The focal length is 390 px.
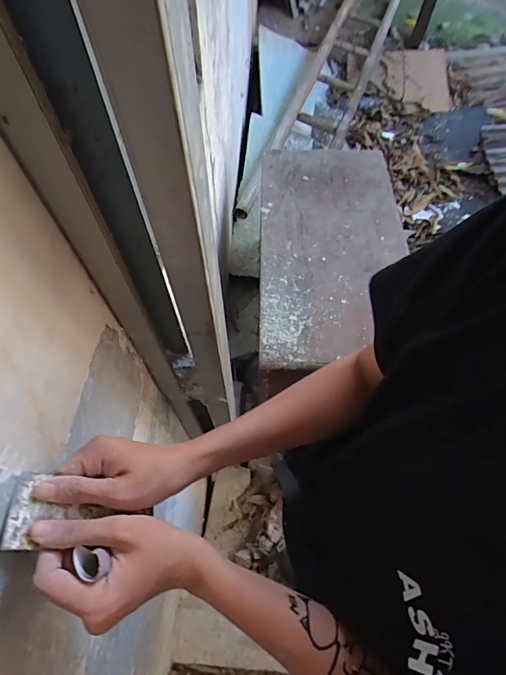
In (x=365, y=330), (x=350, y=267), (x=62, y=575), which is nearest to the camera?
(x=62, y=575)

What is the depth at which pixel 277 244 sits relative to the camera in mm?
1143

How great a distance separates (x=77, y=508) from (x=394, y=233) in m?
1.112

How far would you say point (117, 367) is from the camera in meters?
0.452

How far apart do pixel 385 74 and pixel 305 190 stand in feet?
5.221

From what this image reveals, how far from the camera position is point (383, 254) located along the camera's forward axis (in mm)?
1108

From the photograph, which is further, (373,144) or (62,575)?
(373,144)

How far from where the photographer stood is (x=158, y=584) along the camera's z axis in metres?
0.272

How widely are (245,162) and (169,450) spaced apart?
1.863 m

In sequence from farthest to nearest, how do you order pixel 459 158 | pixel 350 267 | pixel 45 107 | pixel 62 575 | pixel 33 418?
pixel 459 158
pixel 350 267
pixel 33 418
pixel 62 575
pixel 45 107

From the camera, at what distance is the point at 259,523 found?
4.312 ft

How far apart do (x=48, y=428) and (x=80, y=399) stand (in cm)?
5.5

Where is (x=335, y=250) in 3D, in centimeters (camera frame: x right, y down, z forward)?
(23.8, -25.2, 113.1)

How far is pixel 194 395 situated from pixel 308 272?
563 millimetres

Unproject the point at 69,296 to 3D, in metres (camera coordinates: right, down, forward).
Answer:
(-0.156, -0.035, 0.332)

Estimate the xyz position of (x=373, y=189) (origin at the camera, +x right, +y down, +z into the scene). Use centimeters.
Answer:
(38.2, -46.9, 124.3)

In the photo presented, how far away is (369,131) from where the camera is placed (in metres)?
2.167

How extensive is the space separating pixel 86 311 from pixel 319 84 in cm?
244.5

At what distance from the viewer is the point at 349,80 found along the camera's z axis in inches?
92.21

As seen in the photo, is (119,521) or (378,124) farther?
(378,124)

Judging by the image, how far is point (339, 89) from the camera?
2.328 metres

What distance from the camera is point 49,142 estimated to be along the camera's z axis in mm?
237

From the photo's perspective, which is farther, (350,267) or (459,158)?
(459,158)
